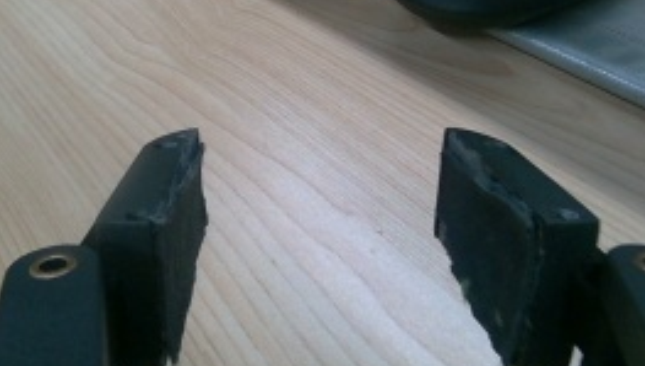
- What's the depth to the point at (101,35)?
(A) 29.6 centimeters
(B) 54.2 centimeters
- (A) 29.6 centimeters
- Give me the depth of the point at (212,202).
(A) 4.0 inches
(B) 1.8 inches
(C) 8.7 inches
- (C) 8.7 inches
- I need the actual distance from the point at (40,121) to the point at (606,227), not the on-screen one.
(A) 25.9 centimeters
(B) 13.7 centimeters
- (A) 25.9 centimeters
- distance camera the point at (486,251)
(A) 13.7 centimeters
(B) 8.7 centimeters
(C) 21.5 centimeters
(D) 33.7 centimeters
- (B) 8.7 centimeters
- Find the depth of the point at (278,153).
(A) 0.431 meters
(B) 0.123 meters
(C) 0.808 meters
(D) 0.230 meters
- (D) 0.230 meters
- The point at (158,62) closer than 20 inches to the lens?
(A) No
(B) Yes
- (B) Yes
